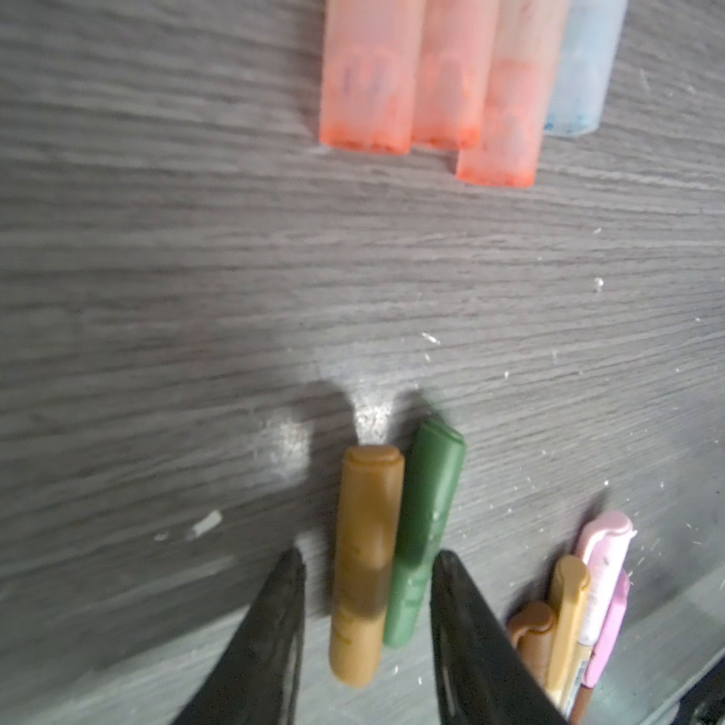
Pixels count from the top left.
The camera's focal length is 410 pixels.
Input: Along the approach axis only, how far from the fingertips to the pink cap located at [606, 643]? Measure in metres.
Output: 0.041 m
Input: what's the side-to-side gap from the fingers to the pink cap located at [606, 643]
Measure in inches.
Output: 4.2 in to the right
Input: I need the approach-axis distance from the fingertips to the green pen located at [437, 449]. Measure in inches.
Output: 0.5 in
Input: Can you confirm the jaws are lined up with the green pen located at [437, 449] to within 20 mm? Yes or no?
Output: no
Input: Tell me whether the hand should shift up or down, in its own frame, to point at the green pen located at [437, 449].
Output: up
